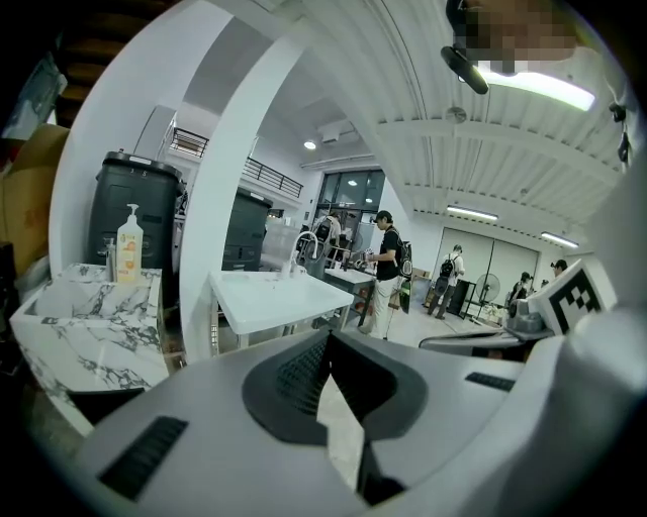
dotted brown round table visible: No
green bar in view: No
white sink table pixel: column 274, row 298
